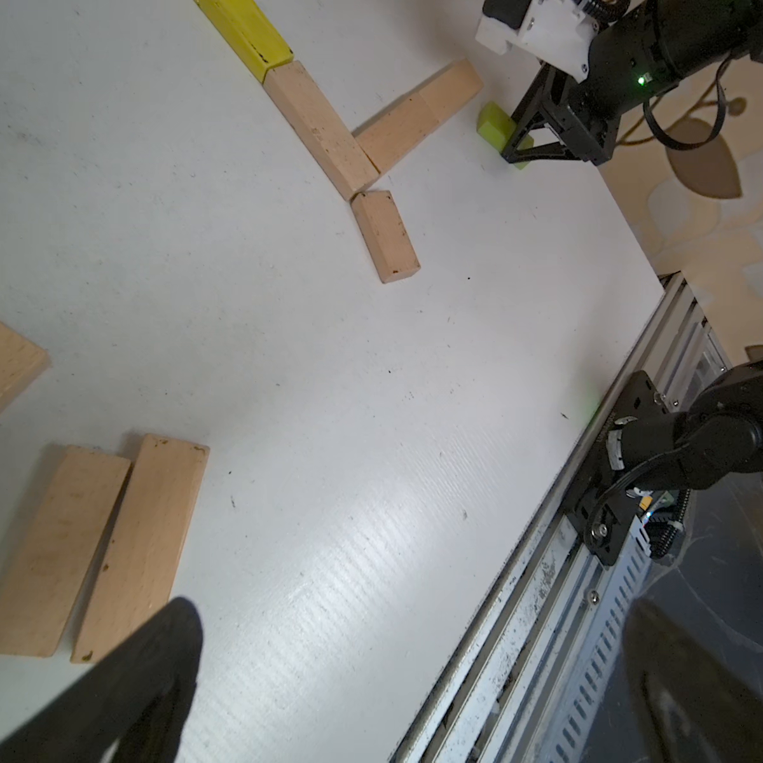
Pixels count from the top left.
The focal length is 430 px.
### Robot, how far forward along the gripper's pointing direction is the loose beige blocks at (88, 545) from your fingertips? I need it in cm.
about 6.7 centimeters

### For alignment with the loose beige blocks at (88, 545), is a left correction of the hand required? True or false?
true

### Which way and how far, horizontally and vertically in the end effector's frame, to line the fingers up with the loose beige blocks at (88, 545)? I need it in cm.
left by 13.5 centimeters, down by 5.0 centimeters

